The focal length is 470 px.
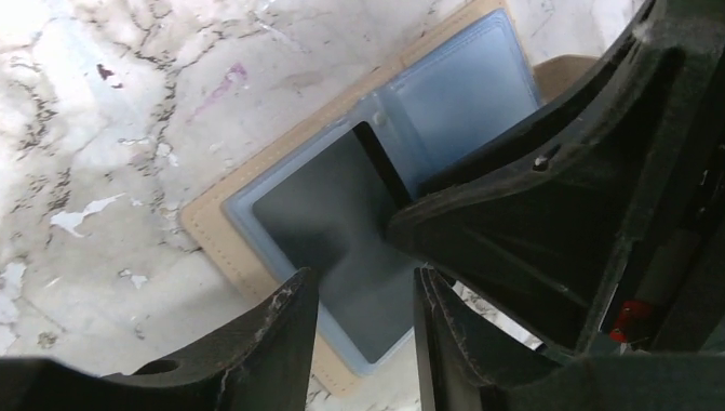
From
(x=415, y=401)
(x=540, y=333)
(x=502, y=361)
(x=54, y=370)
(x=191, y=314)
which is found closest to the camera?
(x=54, y=370)

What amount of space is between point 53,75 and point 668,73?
0.515 ft

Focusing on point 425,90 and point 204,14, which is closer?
point 204,14

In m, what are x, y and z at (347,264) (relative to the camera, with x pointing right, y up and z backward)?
(-0.006, -0.024, -0.188)

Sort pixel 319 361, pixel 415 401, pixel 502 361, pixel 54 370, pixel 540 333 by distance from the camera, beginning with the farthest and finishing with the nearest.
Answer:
pixel 415 401, pixel 319 361, pixel 540 333, pixel 502 361, pixel 54 370

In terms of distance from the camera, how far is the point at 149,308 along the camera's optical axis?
162 millimetres

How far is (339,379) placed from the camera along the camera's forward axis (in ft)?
0.655

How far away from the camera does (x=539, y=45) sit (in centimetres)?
21.8

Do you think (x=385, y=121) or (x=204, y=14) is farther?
(x=385, y=121)

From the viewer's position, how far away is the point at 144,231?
0.157m

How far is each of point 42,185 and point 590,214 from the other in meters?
0.157

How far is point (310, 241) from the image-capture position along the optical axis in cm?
18.0

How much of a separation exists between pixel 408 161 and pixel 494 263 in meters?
0.057

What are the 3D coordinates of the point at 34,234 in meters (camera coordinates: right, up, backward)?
(-0.098, -0.009, -0.144)

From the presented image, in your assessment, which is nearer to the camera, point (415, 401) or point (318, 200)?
point (318, 200)

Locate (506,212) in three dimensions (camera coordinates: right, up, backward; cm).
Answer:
(4.3, -0.2, -13.9)

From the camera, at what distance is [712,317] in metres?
0.105

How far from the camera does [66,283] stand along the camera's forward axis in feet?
0.491

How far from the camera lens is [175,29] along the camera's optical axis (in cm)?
15.1

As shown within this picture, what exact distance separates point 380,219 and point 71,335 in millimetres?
113

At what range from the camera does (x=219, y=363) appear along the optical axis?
2.95 inches

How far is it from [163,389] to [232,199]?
0.414 feet

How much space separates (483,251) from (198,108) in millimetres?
106
